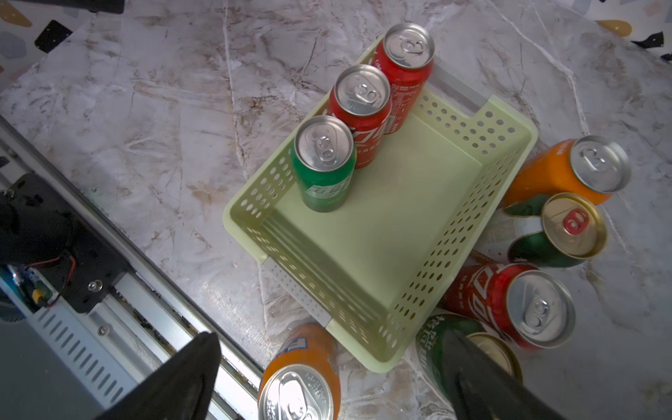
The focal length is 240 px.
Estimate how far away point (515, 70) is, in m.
0.377
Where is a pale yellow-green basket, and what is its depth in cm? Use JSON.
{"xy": [367, 261], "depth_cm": 30.4}
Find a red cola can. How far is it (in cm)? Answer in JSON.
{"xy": [512, 296], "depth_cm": 19.1}
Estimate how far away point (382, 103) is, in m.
0.230
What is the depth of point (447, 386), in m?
0.095
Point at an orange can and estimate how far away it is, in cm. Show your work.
Pixel: (299, 390)
Edge pixels: (264, 371), (337, 371)
Size in the image = 337 - 264 = 73 px
Actual size ≈ 5.7 cm
Depth = focal length × actual size / size in the image = 240 × 5.7 / 73 = 18.7 cm
